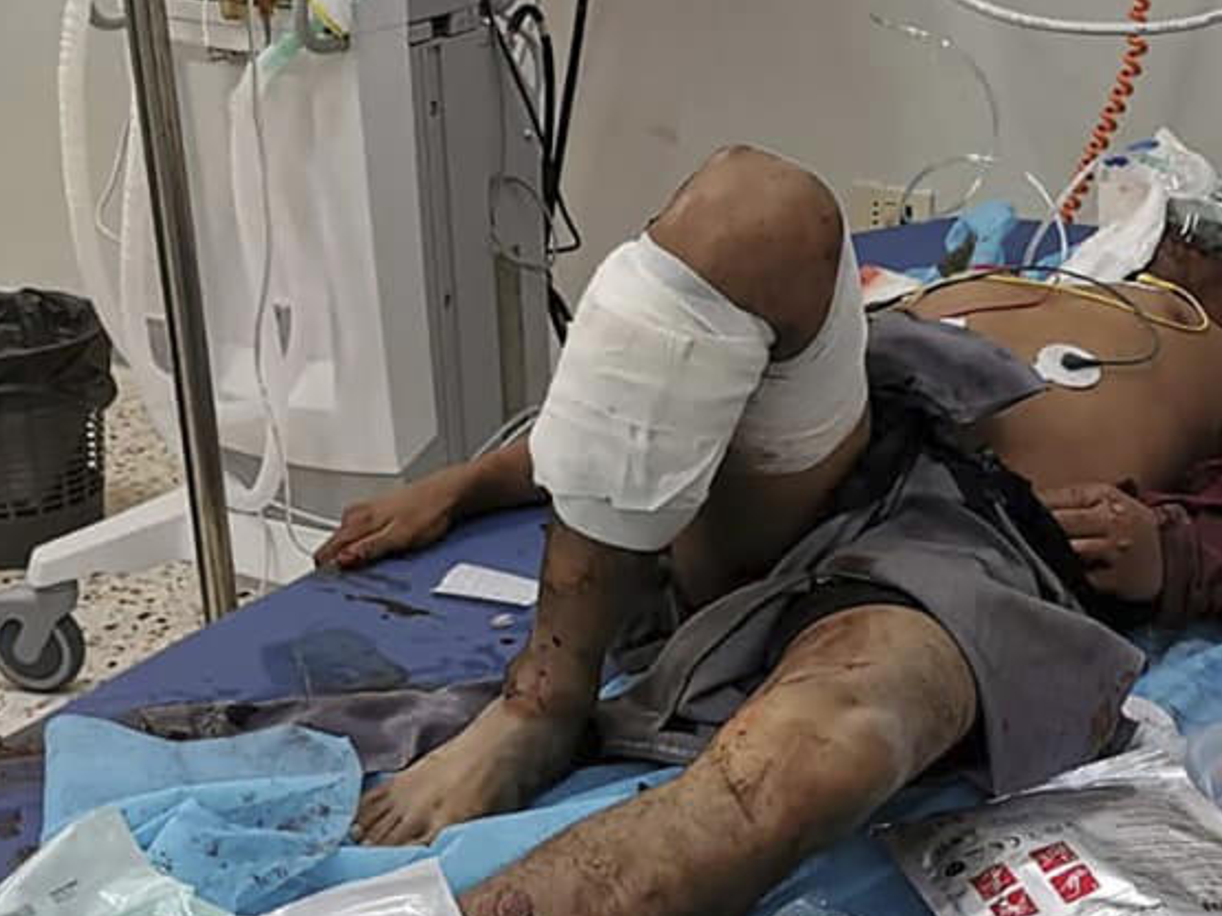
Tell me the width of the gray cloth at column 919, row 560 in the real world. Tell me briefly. Something like 1.3ft.
